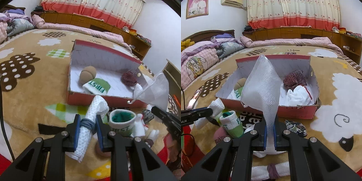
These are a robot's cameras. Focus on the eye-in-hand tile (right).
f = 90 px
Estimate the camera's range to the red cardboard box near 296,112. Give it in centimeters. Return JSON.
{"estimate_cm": 16.6}
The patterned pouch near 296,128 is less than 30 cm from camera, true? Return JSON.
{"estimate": true}
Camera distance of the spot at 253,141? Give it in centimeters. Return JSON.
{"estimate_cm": 6.6}
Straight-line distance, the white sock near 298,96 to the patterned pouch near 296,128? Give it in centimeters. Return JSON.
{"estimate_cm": 7.8}
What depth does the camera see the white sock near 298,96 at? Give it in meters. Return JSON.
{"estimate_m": 0.188}
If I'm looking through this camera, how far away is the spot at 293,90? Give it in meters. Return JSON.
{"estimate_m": 0.223}
